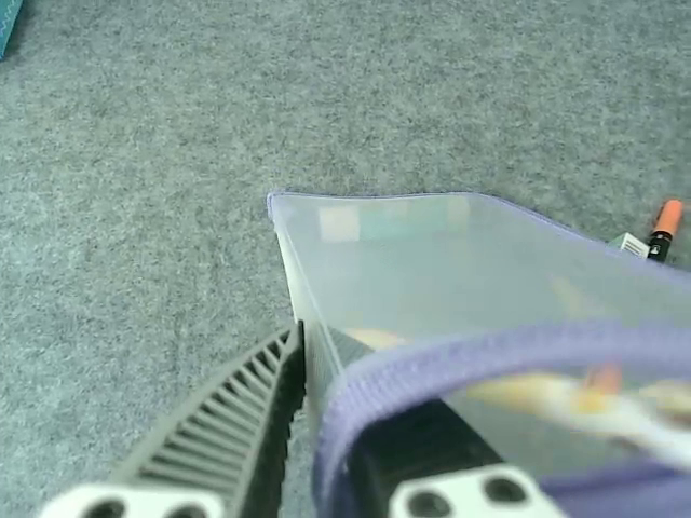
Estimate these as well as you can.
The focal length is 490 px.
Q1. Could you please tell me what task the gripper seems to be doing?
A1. The gripper seems to be holding or handling a translucent pouch by its edge.

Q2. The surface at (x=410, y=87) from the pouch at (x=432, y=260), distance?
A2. 13.3cm

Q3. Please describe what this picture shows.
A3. A gripper is at the edge of a translucent pouch with purple trim above a grey, felt-like surface, with an orange-and-black marker-like object off to the right.

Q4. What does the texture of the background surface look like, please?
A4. Mottled grey, like felt

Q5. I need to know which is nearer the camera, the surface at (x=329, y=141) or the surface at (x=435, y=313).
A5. the surface at (x=435, y=313)

